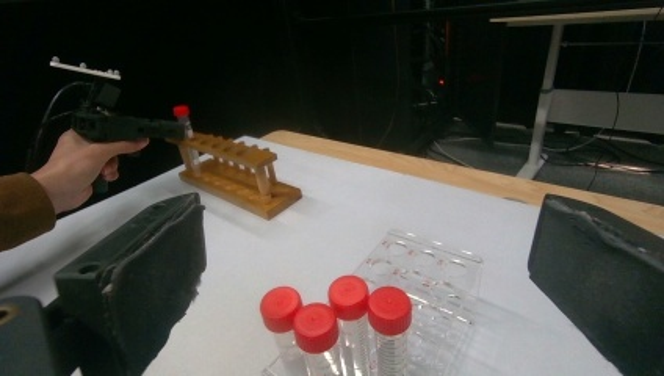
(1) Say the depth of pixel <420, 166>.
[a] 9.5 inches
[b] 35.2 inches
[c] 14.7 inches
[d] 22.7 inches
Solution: [d] 22.7 inches
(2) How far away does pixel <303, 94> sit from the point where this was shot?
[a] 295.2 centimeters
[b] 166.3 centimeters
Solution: [b] 166.3 centimeters
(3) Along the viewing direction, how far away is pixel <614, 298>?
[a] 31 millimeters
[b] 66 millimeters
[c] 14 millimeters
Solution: [b] 66 millimeters
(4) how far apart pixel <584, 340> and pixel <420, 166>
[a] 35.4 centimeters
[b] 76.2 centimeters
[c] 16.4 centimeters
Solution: [a] 35.4 centimeters
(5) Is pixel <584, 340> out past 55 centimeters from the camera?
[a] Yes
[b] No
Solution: [b] No
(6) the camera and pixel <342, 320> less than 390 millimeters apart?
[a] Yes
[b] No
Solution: [a] Yes
